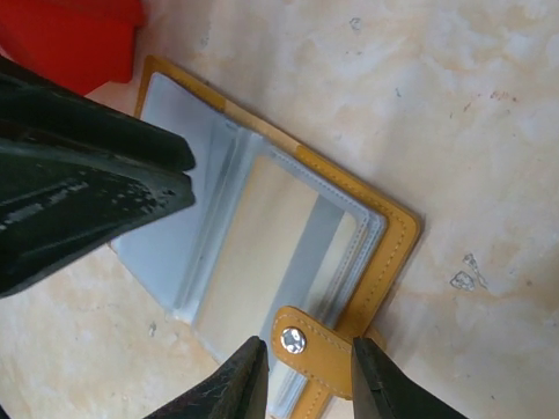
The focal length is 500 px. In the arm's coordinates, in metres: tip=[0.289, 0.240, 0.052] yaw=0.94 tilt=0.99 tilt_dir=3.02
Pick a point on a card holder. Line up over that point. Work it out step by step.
Card holder: at (292, 241)
Where the gripper would land: (345, 337)
Error right in the image ≈ -0.032 m
Error up in the image ≈ 0.031 m
Image right, in the arm's axes = (cos(yaw), sin(yaw)) = (cos(0.94), sin(0.94)) = (0.590, 0.808)
Image up, in the arm's axes = (-sin(yaw), cos(yaw)) = (-0.808, 0.590)
Move = error right * image right + error up * image up = -0.032 * (0.590, 0.808) + 0.031 * (-0.808, 0.590) = (-0.044, -0.008) m
Target = tip + move = (0.289, 0.240) + (-0.044, -0.008) = (0.245, 0.232) m
Length of the move = sqrt((-0.044)^2 + (-0.008)^2) = 0.045 m
Lined up before moving (within 0.02 m)? 0.045 >= 0.02, so no
